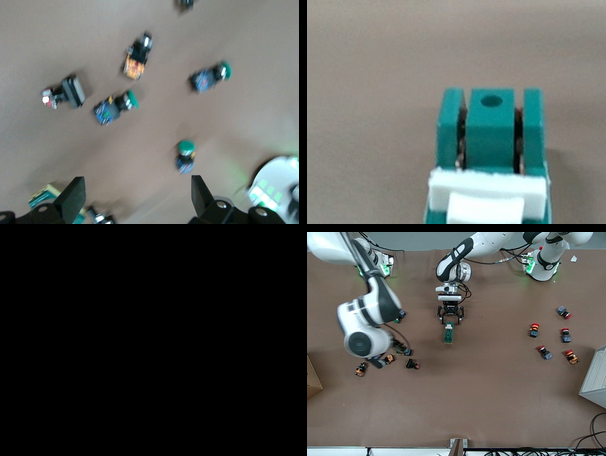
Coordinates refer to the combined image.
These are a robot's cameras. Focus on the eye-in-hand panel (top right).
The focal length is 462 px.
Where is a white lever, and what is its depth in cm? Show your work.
Position in the image: (488, 203)
Opposite edges: (428, 198), (544, 207)
Apparent size = √((544 − 428)² + (207 − 198)²) = 116 px
Real size ≈ 4.1 cm
Distance = focal length × real size ÷ apparent size = 462 × 4.1 ÷ 116 = 16.3 cm
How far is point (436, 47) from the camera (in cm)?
33.1
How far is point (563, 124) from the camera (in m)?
0.256
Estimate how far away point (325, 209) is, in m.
0.209
